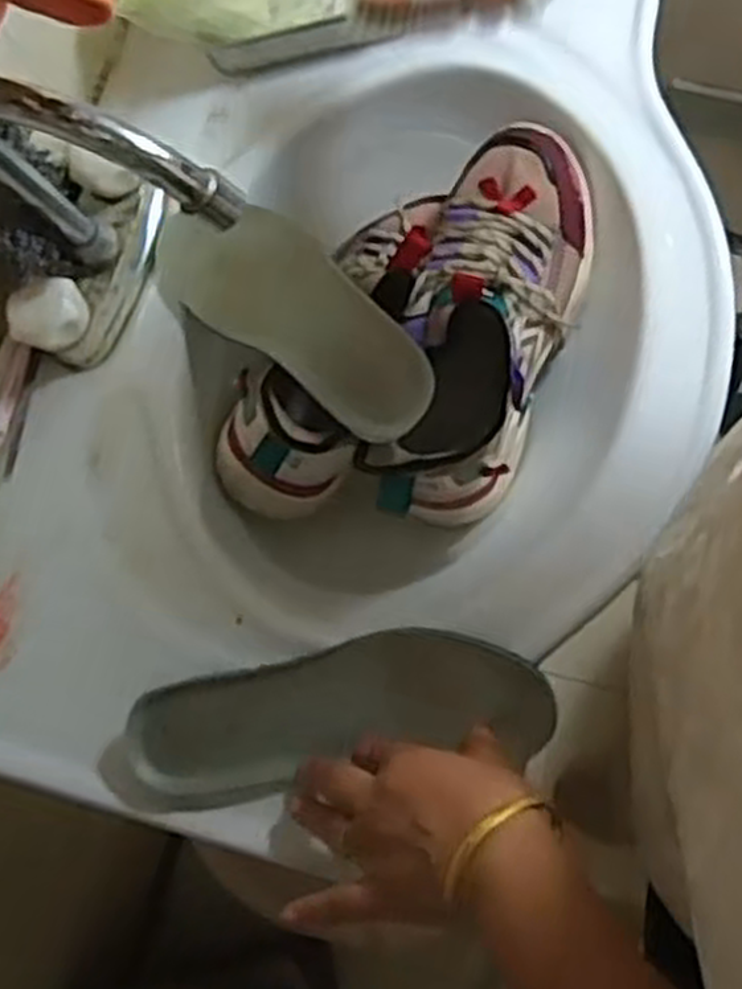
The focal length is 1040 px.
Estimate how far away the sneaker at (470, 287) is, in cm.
60.5
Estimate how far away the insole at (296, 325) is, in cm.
59.2
